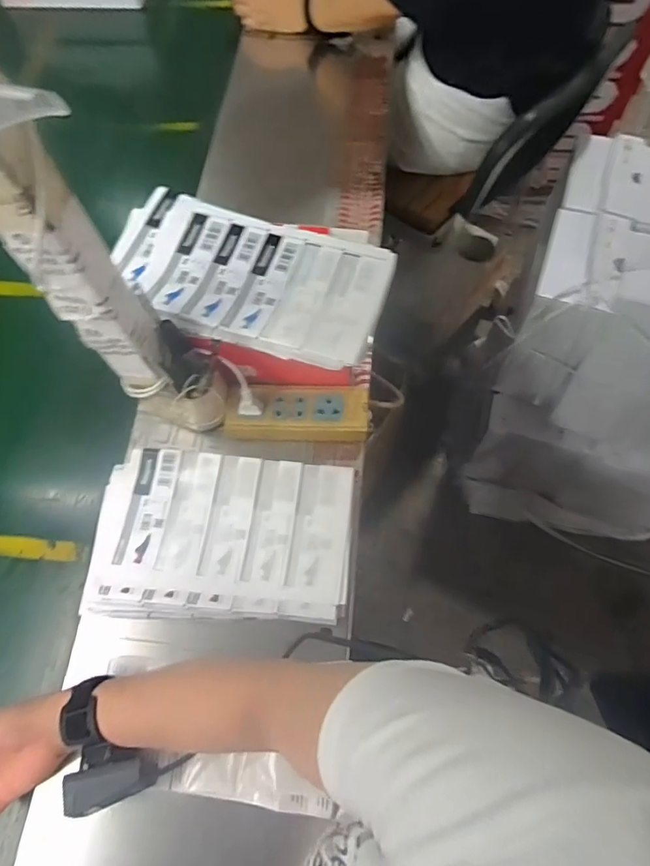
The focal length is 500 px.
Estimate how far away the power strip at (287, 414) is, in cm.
55.5
